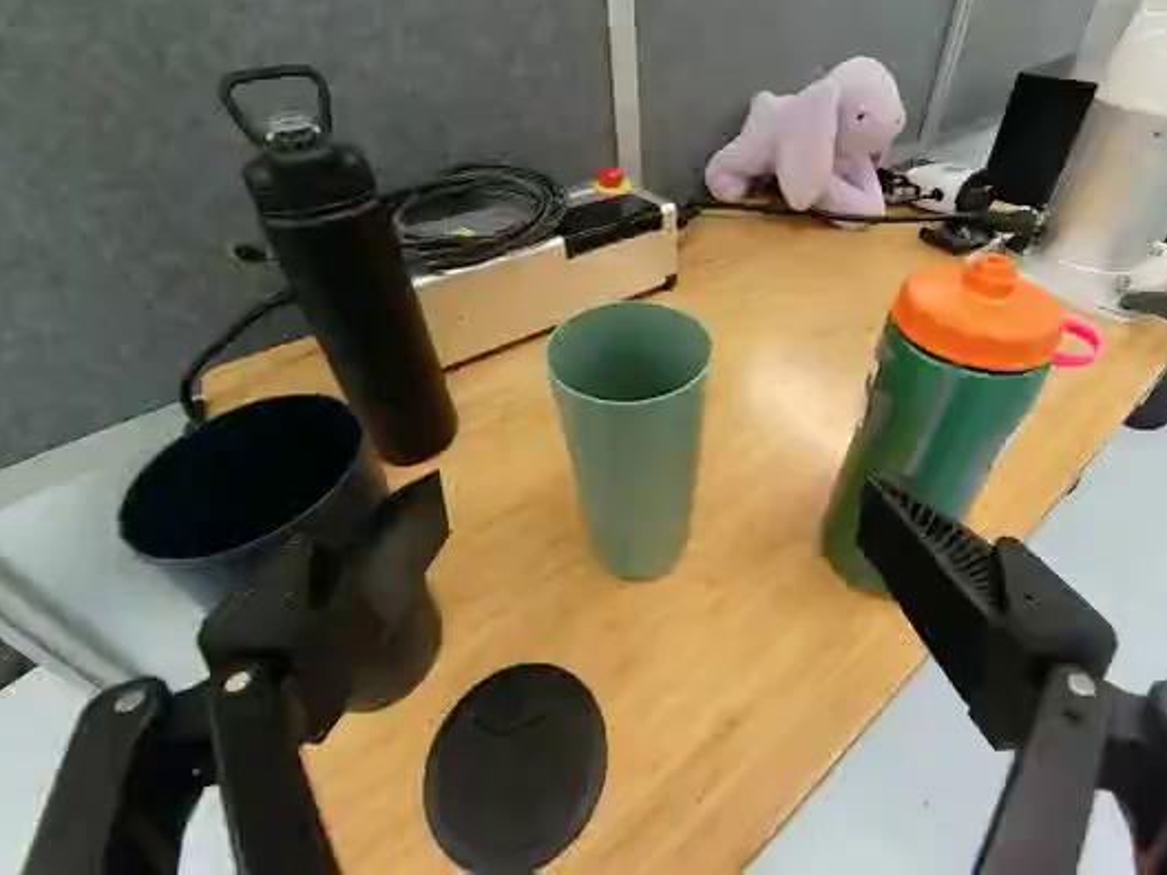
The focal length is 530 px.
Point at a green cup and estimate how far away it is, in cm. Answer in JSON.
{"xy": [626, 365], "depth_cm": 33.0}
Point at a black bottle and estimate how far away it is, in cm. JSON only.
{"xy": [312, 184], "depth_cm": 30.1}
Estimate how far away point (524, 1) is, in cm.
58.5
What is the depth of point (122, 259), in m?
0.480
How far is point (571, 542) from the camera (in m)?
0.369
